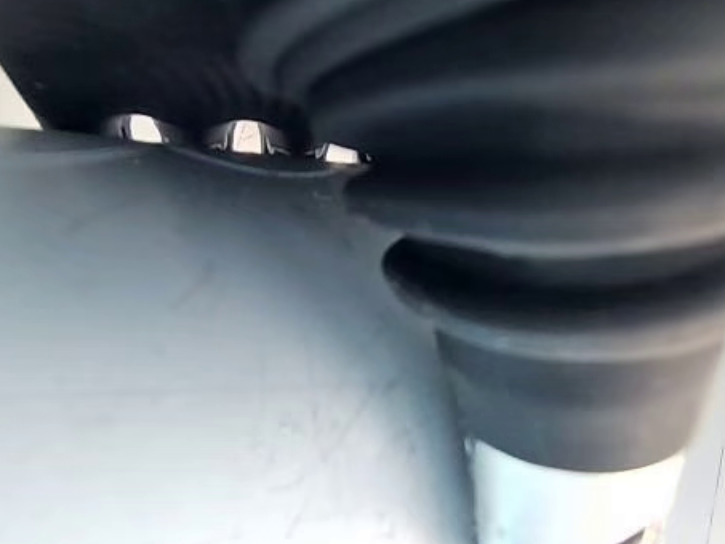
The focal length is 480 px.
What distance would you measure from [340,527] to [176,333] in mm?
40

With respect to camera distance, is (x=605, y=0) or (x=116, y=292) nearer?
(x=605, y=0)

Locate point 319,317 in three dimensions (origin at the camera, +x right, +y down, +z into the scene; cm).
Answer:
(-0.7, 0.8, 8.1)

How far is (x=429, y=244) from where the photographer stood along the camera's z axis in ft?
0.216

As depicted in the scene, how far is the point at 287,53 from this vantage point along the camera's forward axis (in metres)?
0.062

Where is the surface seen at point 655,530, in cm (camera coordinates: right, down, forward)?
(4.5, 4.0, 7.7)

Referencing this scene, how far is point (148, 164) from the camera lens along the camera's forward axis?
0.079 m

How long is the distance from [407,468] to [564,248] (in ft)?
0.156

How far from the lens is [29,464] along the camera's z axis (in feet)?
0.193

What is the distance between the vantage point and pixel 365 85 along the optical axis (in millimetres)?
59

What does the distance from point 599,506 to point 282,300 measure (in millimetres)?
55

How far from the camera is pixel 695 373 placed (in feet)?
0.216

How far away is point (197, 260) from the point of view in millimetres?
76

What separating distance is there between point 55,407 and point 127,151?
4.2 centimetres

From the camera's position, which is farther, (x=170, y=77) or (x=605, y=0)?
(x=170, y=77)

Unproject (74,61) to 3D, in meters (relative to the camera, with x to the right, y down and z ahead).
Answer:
(-0.046, -0.033, 0.075)

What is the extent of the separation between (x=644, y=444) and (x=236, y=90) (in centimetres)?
8.1

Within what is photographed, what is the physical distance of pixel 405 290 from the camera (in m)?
0.069

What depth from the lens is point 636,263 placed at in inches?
2.27

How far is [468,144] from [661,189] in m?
0.019

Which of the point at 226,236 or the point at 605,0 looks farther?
the point at 226,236
